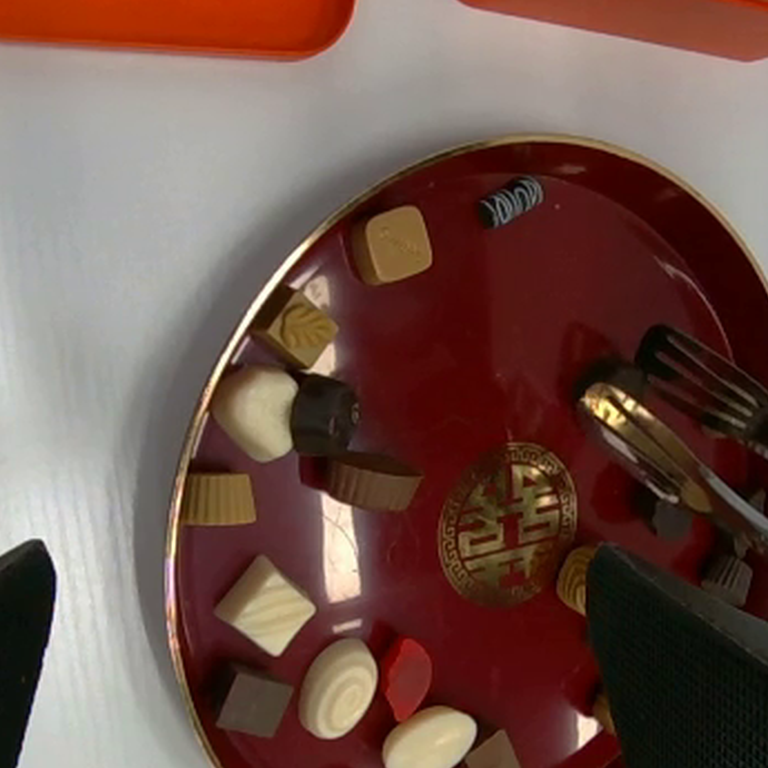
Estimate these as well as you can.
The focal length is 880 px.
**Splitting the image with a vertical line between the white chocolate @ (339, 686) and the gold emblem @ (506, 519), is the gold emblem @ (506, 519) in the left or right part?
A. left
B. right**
B. right

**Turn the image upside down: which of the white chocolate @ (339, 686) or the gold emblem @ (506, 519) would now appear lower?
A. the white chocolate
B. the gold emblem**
B. the gold emblem

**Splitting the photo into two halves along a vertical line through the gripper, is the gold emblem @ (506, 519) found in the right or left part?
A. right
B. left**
A. right

